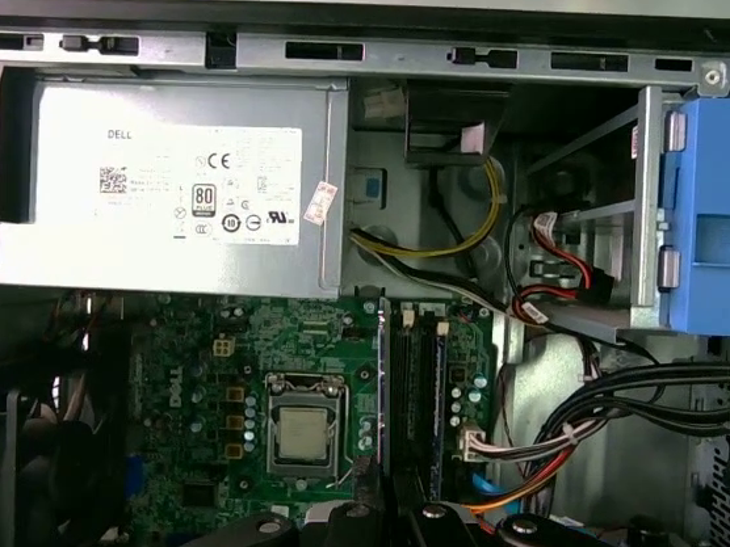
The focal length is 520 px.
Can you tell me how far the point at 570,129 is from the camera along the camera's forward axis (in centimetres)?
28.0

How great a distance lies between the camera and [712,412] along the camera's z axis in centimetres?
23.4

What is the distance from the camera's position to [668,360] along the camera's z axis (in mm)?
286

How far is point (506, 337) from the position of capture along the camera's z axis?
1.110 ft

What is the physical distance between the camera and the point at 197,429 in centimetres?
32.4

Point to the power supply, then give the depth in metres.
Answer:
[170, 186], 0.188 metres

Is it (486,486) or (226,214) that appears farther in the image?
(486,486)

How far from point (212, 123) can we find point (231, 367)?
0.187 metres

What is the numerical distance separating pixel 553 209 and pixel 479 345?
0.101 meters

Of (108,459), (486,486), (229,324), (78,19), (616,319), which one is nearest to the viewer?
(78,19)

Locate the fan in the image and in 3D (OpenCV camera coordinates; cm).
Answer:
[0,478], at (-13.6, 7.6, 18.9)

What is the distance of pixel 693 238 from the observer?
0.583 ft

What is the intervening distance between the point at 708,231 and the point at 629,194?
3.4cm

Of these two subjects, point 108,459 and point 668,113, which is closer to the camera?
point 668,113

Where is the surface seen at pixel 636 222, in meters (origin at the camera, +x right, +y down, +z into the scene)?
(0.097, -0.018, 0.186)

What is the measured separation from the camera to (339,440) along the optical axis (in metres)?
0.329

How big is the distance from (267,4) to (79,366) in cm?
18.3

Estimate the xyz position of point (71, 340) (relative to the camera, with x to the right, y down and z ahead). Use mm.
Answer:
(-156, 36, 271)

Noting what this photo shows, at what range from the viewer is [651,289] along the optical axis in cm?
18.5
